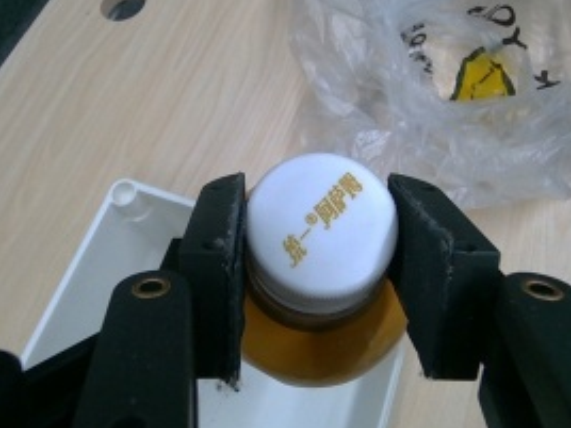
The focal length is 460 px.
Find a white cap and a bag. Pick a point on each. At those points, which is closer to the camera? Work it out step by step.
White cap: at (322, 209), depth ≈ 9.0 cm
Bag: at (463, 50), depth ≈ 40.3 cm
Comparison: 9.0 < 40.3
Closer: white cap
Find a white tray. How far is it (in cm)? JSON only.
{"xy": [275, 409], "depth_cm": 31.5}
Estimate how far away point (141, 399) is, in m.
0.050
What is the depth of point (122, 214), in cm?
31.2
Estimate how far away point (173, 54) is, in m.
0.447
